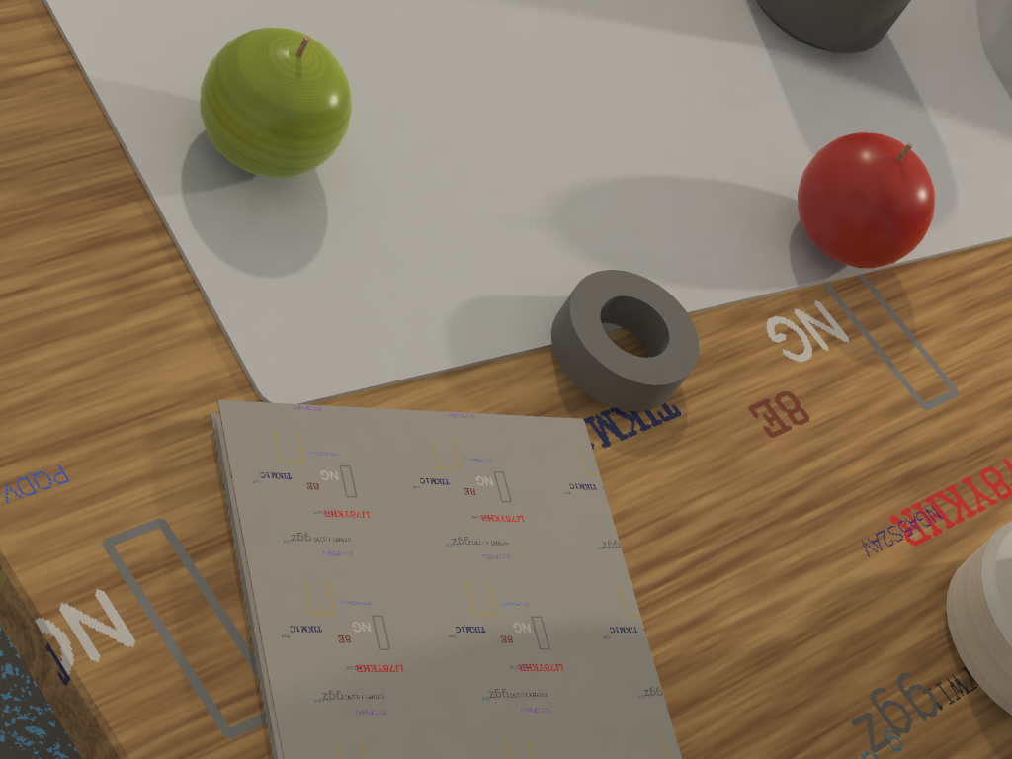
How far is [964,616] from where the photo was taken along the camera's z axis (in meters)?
0.921

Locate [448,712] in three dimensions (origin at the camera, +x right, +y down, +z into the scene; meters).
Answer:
(-0.021, 0.119, 0.797)

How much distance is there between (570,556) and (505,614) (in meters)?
0.043

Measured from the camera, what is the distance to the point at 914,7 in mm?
1193

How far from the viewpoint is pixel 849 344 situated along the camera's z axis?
101.6 cm

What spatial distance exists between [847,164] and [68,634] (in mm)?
429

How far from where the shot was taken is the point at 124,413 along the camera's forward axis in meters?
0.830

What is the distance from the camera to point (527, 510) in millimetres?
868

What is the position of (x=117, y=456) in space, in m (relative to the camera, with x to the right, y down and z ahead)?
(-0.142, 0.028, 0.817)

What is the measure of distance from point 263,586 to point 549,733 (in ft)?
0.383

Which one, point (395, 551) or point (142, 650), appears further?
point (395, 551)

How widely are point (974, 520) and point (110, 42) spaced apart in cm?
42.5

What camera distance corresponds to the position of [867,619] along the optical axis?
0.919 m

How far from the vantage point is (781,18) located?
44.21 inches

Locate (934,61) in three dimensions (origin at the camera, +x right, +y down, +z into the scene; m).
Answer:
(0.224, -0.166, 1.171)

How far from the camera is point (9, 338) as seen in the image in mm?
829

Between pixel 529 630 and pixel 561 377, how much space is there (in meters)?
0.136

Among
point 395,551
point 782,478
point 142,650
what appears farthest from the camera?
point 782,478

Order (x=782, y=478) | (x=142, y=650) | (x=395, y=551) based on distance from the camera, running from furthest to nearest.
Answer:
(x=782, y=478) → (x=395, y=551) → (x=142, y=650)

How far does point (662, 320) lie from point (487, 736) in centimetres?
22.4

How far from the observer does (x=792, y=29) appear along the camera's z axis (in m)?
1.123

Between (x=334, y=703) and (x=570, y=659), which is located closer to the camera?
(x=334, y=703)
